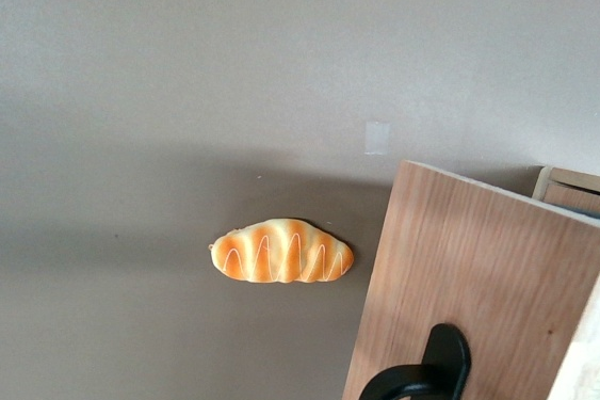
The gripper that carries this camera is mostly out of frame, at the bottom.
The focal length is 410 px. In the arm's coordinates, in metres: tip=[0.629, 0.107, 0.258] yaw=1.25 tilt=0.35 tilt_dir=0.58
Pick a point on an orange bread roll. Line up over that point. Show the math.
Orange bread roll: at (278, 249)
Spot straight below the gripper: (254, 222)
Gap right in the picture ~ 0.016 m
Gap up in the picture ~ -0.020 m
Picture right, in the arm's axes = (cos(yaw), sin(yaw)) = (cos(1.25), sin(1.25)) = (0.315, 0.949)
Picture up, in the arm's axes = (-sin(yaw), cos(yaw)) = (-0.949, 0.315)
Move = gap right * picture right + gap up * picture up = 0.016 * (0.315, 0.949) + (-0.020) * (-0.949, 0.315) = (0.024, 0.009) m
Goal = tip + move = (0.629, 0.107) + (0.024, 0.009) = (0.653, 0.116) m
Length of the move = sqrt(0.024**2 + 0.009**2) = 0.026 m
Lined up before moving (within 0.02 m)? 0.026 >= 0.02, so no
